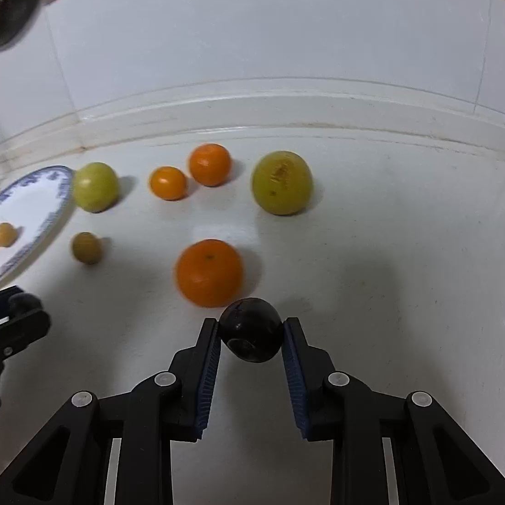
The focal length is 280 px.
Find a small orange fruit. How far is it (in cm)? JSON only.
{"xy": [209, 273], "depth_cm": 15.3}
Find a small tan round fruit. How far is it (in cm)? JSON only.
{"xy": [85, 246], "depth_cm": 19.4}
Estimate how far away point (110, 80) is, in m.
0.295
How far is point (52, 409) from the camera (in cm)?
12.6
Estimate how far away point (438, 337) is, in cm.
14.2
